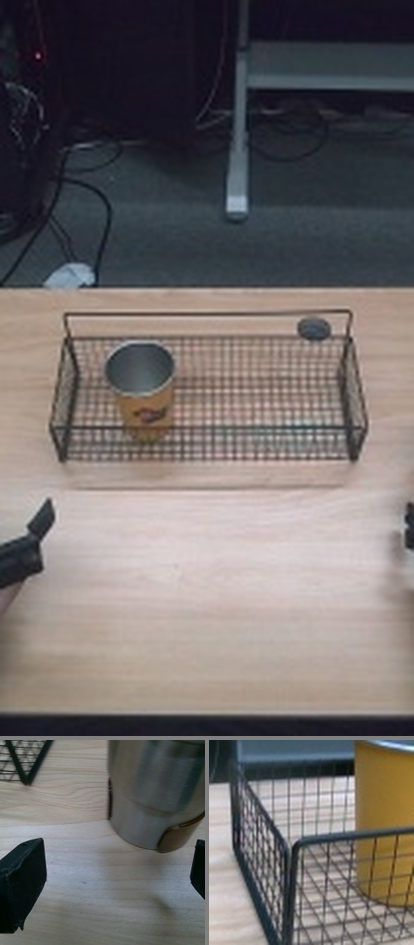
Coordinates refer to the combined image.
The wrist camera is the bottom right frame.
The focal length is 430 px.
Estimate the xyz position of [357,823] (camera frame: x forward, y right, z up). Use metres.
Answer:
(0.291, 0.032, 0.013)

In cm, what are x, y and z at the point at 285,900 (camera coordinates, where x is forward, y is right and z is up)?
(21.7, -1.3, -3.0)

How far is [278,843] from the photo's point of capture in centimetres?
21.6

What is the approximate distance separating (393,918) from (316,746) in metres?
1.676

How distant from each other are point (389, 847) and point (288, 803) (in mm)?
165

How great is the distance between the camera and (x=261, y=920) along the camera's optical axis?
27.6 cm

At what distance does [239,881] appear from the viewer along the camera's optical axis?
0.320 meters

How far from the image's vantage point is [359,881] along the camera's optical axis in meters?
0.309

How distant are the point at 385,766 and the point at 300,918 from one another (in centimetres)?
10.9

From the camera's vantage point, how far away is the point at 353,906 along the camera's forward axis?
296 mm

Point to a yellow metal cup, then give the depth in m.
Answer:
(412,813), 0.256 m

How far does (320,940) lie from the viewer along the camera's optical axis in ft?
0.859

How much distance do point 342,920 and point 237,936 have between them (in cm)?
6.8

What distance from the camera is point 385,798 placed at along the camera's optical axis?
0.257 m

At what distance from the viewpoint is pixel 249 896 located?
0.302 m
